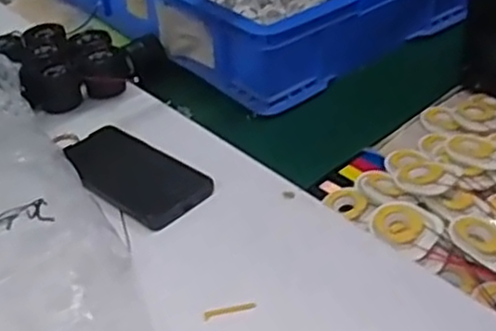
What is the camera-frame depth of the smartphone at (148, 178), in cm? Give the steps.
Edges: (67, 145), (189, 211)
Actual size across the line of sight ≈ 13.4 cm
Size in pixels = √((189 - 67)² + (211 - 145)²) = 139 px
Focal length ≈ 690 px
Depth = focal length · actual size / size in pixels = 690 · 13.4 / 139 = 66.5 cm
